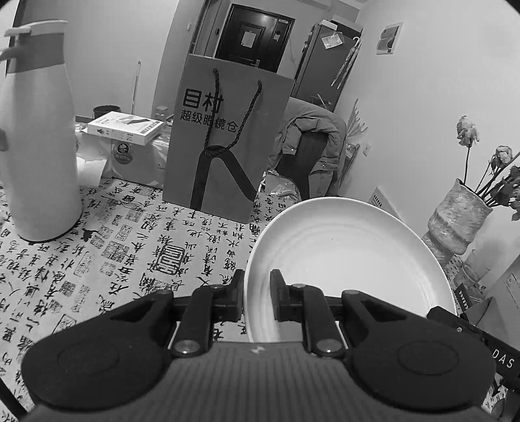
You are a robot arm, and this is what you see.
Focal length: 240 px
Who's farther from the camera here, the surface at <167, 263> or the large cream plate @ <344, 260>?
The surface at <167, 263>
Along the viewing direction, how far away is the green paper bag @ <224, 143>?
0.382m
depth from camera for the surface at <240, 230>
0.444m
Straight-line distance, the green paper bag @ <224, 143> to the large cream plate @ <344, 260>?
0.271m
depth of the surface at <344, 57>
2.299m
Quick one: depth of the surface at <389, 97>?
1.510m
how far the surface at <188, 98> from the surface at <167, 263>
0.256m
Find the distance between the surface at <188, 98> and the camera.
0.343m
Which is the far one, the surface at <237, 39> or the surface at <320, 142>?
The surface at <237, 39>
